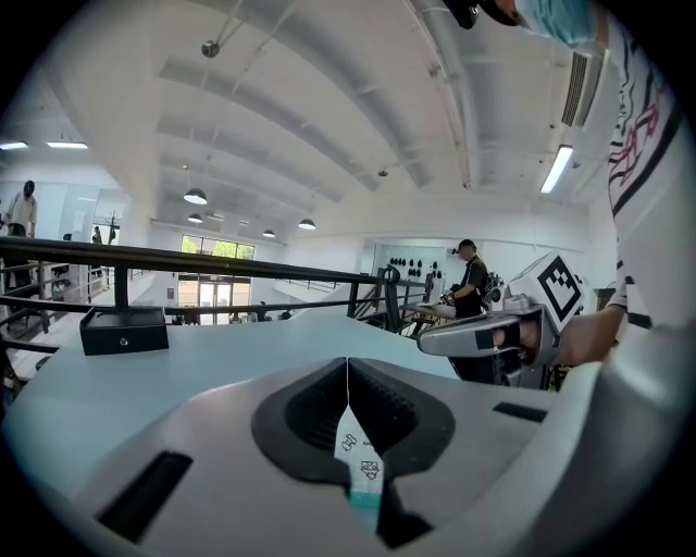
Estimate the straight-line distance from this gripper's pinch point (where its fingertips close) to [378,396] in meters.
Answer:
0.040

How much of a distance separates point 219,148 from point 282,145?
1.538 meters

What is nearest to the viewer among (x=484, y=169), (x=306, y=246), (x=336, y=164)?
(x=484, y=169)

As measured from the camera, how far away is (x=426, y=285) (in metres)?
3.638

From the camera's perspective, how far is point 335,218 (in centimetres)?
563.7

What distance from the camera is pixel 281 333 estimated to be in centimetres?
61.0

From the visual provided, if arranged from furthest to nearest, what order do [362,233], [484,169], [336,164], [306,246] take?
1. [306,246]
2. [362,233]
3. [336,164]
4. [484,169]

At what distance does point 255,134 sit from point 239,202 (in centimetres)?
299.6

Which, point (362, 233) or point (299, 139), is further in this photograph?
point (362, 233)

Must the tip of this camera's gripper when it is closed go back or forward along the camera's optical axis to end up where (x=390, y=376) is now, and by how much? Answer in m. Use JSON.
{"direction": "back", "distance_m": 0.035}

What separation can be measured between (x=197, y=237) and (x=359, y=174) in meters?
5.930

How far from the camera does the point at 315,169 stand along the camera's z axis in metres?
3.979

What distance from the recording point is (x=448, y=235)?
3.600 meters

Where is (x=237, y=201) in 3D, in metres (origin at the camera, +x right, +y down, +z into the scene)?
(-3.860, -2.688, 4.917)

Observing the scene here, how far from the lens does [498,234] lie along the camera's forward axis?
2.876 meters

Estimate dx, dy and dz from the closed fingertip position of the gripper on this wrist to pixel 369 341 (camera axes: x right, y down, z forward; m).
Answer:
(0.087, 0.216, 0.560)

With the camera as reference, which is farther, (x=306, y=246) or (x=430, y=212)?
(x=306, y=246)

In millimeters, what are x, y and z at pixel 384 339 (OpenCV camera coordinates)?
(168, 279, 700)

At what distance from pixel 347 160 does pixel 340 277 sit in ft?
12.399

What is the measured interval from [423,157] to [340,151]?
1863 millimetres

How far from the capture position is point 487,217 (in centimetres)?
301.0

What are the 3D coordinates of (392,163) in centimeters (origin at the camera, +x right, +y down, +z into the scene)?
(100.4, -253.6, 317.6)

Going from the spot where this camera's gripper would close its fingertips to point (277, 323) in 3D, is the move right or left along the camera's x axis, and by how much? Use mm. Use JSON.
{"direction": "left", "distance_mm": 327}

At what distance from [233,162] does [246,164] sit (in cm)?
35.9

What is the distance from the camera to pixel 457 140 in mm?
2043

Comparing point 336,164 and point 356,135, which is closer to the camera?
point 356,135

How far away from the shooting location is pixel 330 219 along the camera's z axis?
227.10 inches
